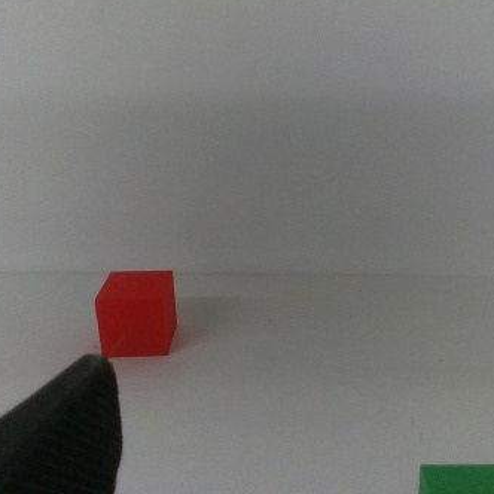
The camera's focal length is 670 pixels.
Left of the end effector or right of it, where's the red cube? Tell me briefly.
Left.
